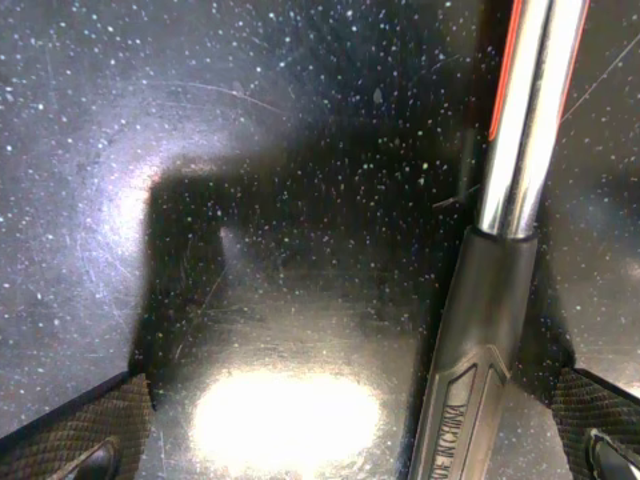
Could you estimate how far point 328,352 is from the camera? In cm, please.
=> 9.7 centimeters
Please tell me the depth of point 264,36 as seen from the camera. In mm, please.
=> 75 millimeters
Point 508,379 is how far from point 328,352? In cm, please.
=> 3.9 centimeters
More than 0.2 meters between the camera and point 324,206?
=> No
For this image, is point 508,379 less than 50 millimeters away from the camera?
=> No
